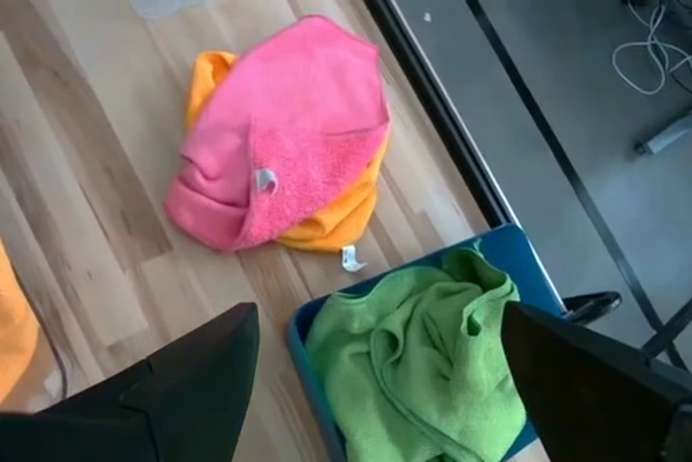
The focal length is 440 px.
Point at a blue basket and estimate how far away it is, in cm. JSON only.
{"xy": [504, 243], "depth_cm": 43.4}
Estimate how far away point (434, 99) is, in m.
0.507
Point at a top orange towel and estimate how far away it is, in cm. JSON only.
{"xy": [331, 228], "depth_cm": 41.3}
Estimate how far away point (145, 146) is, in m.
0.391
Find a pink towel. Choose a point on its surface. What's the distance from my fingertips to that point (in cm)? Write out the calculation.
Where the fingertips would meet: pixel (386, 321), depth ~ 10.9 cm
Pink towel: pixel (284, 140), depth ~ 38.4 cm
Forward = object depth - fingertip depth = 38.4 - 10.9 = 27.5 cm
Right of the fingertips ~ -6.2 cm
Down from the fingertips ~ -11.0 cm
Distance = sqrt(forward**2 + right**2 + down**2) = sqrt(27.5**2 + (-6.2)**2 + (-11.0)**2) = 30.3 cm
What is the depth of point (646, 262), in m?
1.878
